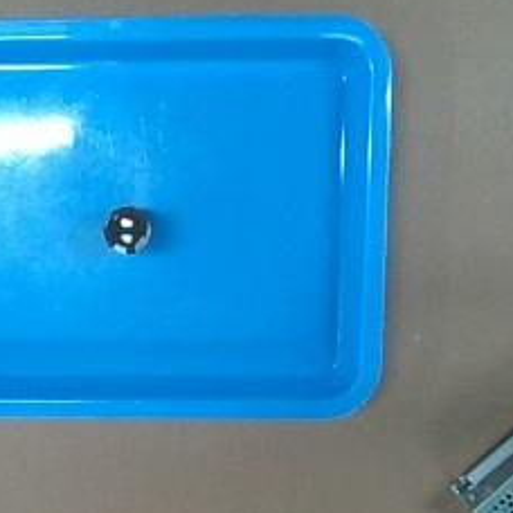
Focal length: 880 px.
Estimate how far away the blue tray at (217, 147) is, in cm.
57.8
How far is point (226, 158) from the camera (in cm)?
59.5
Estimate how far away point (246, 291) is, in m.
0.610
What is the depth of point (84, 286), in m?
0.613
